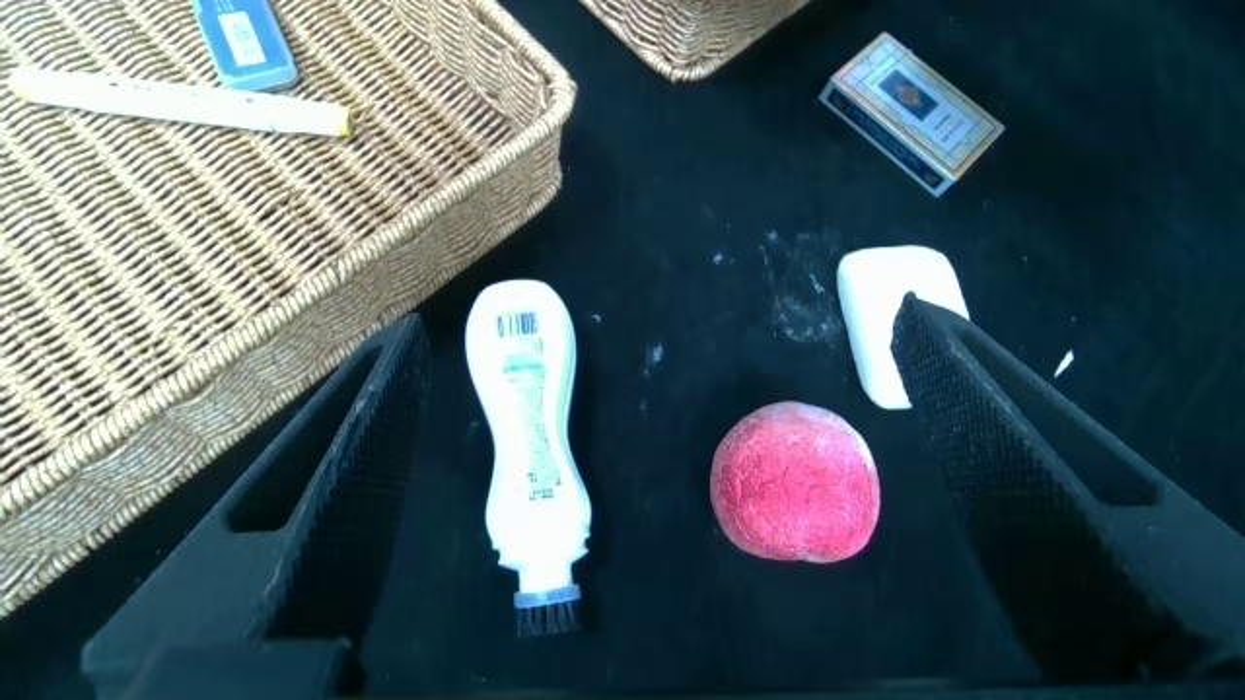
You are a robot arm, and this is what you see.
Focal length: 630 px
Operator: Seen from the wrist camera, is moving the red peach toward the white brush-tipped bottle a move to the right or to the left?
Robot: left
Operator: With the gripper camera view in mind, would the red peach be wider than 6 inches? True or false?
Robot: false
